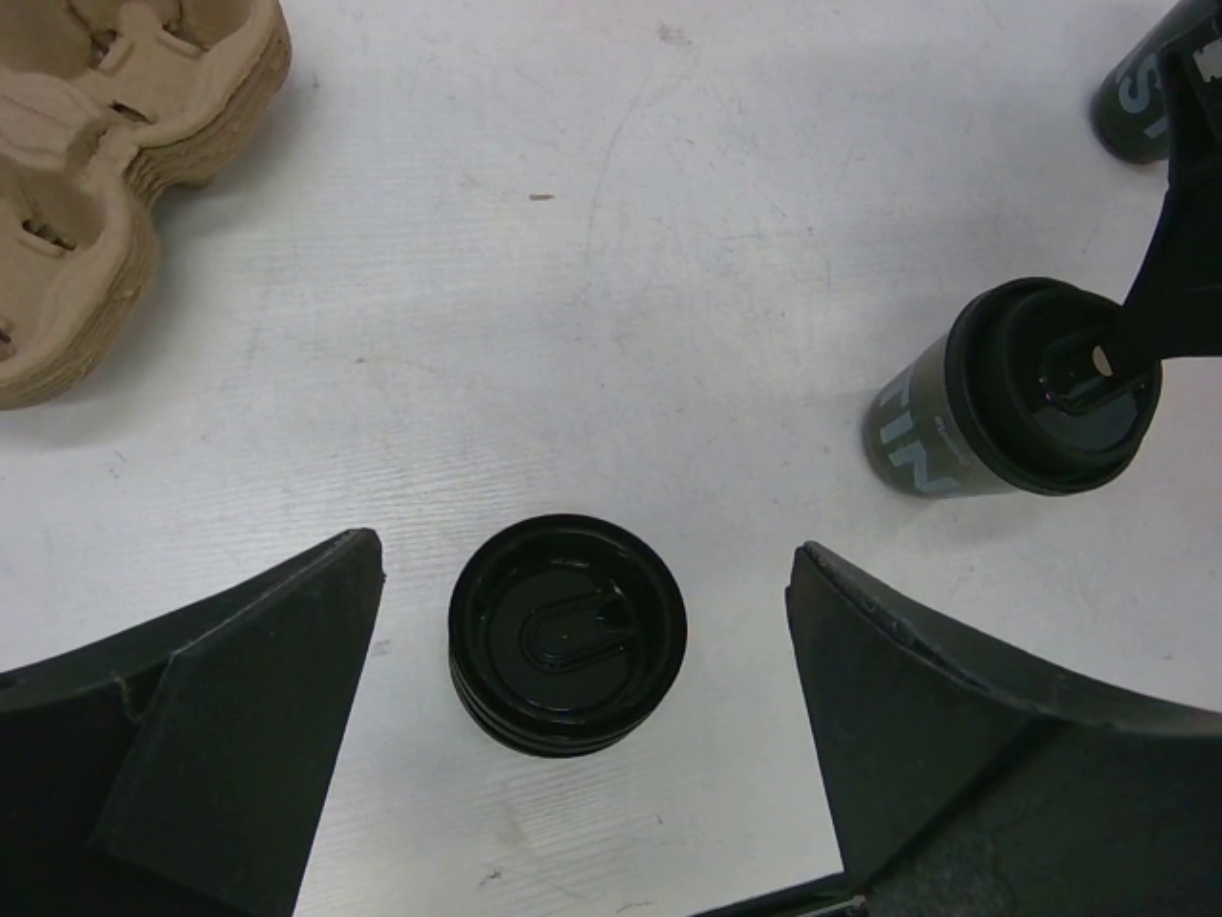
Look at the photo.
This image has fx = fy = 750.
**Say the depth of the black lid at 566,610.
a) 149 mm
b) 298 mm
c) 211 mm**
b)

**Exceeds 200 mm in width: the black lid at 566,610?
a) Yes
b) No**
b)

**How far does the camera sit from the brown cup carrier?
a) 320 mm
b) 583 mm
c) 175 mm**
a)

